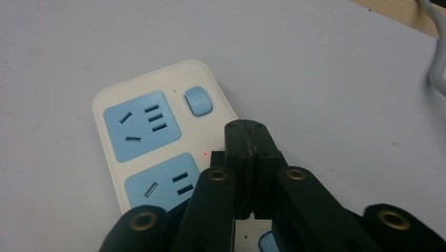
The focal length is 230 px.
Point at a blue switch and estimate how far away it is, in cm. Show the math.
Location: (199, 101)
Edges: (188, 105), (208, 97)
Span in pixels = √((208 - 188)² + (105 - 97)²) = 22 px
Real span ≈ 1.2 cm
Depth = focal length × real span / span in pixels = 230 × 1.2 / 22 = 12.5 cm
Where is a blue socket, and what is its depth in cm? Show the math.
Location: (141, 125)
Edges: (109, 138), (172, 111)
Span in pixels = √((172 - 109)² + (138 - 111)²) = 69 px
Real span ≈ 3.4 cm
Depth = focal length × real span / span in pixels = 230 × 3.4 / 69 = 11.3 cm
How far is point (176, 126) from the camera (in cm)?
12.1
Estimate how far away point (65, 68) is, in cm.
17.3
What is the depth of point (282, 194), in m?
0.067
